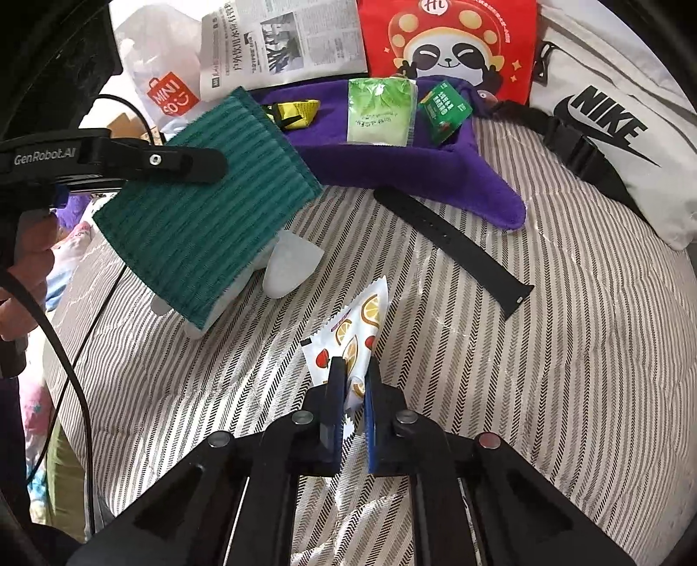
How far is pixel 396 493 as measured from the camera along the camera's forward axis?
0.102 metres

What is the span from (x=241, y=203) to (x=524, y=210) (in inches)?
7.07

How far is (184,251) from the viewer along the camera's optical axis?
11.8 cm

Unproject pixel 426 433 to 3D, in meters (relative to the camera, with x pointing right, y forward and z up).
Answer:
(0.022, 0.071, -0.041)

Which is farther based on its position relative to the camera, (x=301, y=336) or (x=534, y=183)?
(x=534, y=183)

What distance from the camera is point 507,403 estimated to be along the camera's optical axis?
11.3cm

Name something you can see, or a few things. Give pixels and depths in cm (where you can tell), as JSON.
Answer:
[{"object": "fruit-print sachet", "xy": [353, 331], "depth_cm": 12.1}, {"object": "black watch strap", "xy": [458, 244], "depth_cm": 16.3}, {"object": "white Miniso bag", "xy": [160, 88]}, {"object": "newspaper", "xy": [284, 38]}, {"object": "grey Nike waist bag", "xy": [610, 122]}, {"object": "red panda bag", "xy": [452, 44]}]

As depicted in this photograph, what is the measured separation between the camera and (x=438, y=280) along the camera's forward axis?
15.5cm

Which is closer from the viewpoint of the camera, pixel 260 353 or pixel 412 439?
pixel 412 439

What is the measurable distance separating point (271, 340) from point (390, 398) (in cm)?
8.7

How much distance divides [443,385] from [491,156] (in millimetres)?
222

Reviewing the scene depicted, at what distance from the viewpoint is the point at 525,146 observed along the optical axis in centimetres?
22.1

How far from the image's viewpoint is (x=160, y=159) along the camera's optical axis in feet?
0.286

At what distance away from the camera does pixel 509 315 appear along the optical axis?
0.445 feet

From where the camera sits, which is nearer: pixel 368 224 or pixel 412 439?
pixel 412 439

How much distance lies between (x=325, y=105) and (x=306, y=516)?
43.8 centimetres

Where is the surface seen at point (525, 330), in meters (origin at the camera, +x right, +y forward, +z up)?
(0.098, 0.129, -0.020)

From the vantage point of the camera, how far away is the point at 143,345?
16.5cm
